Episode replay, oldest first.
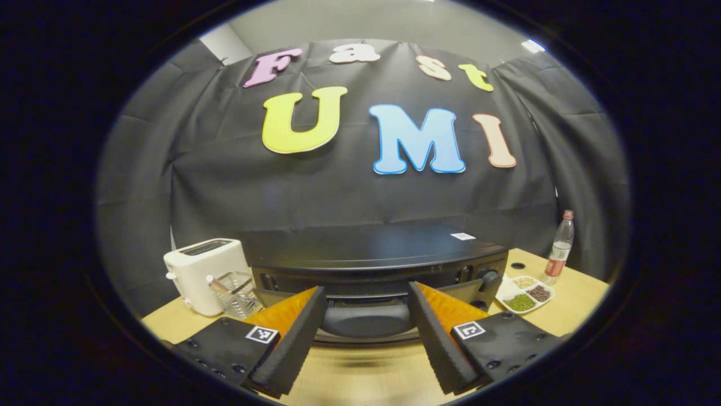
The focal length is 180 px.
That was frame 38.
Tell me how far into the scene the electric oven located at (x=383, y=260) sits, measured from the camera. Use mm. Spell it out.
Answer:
two hundred six millimetres
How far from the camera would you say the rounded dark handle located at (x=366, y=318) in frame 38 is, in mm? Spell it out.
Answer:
one hundred eighteen millimetres
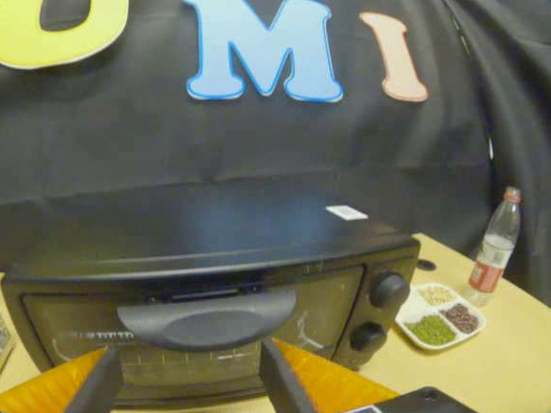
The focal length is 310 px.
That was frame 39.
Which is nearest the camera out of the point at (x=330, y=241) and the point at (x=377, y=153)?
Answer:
the point at (x=330, y=241)
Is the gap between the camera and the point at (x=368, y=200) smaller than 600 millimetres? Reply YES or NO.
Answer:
NO
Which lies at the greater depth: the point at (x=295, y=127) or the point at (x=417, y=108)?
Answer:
the point at (x=417, y=108)
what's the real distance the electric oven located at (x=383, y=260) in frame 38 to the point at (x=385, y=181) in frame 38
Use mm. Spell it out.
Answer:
four hundred nineteen millimetres
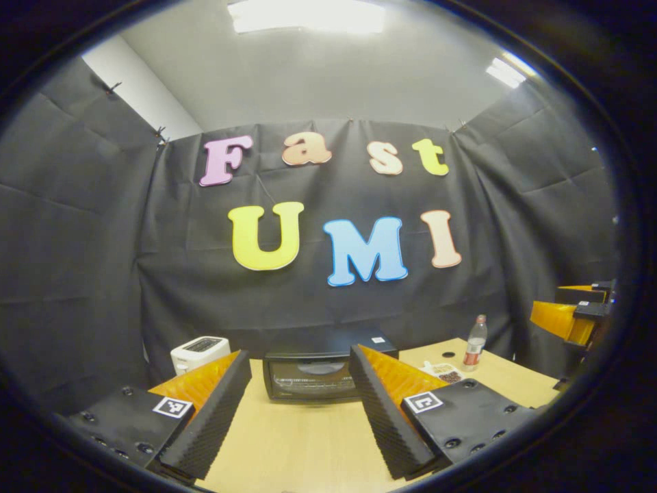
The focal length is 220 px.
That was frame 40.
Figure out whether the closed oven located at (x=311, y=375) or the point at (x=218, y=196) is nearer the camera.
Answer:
the closed oven located at (x=311, y=375)
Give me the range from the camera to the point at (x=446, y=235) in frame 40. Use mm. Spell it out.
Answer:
one thousand twenty-four millimetres
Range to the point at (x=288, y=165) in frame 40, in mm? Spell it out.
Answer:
one thousand thirty-five millimetres
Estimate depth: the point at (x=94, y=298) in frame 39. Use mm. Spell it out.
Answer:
one hundred sixty-six millimetres
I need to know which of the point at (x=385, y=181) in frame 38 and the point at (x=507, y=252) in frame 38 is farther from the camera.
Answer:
the point at (x=385, y=181) in frame 38
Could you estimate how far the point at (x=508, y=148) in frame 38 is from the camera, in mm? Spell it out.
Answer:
five hundred ninety-eight millimetres
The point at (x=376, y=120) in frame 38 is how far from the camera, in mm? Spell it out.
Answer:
five hundred eighty-five millimetres
